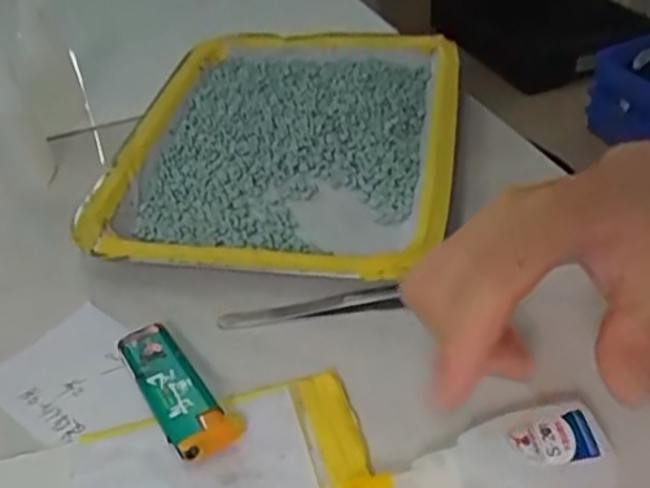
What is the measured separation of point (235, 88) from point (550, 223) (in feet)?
1.070

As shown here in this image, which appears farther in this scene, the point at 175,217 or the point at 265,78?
the point at 265,78

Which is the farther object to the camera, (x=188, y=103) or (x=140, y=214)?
(x=188, y=103)

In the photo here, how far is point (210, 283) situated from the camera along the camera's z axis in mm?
353

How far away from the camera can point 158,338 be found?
0.328 metres

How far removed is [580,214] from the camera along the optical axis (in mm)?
243

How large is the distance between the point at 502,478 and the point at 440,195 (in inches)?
6.61

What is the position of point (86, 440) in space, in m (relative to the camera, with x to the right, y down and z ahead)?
(-0.095, 0.078, 0.298)

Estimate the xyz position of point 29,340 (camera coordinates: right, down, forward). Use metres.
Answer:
(-0.142, 0.046, 0.361)

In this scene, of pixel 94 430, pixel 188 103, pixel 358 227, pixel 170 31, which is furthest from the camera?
pixel 170 31

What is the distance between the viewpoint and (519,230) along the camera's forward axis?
0.798 feet

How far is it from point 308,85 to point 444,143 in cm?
12.4

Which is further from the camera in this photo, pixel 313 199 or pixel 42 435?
pixel 313 199

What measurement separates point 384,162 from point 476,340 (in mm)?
229

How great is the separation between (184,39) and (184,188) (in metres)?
0.466

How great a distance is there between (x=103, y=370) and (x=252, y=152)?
0.174m

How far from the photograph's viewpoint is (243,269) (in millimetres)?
350

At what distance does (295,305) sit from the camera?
355mm

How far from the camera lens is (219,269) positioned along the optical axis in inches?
13.79

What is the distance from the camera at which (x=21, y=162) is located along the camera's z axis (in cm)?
49.8

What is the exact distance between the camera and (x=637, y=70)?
2.021 meters

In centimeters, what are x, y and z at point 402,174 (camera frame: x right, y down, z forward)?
(4.3, -3.9, 43.0)

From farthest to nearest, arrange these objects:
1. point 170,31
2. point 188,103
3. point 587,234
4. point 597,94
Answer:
point 597,94, point 170,31, point 188,103, point 587,234
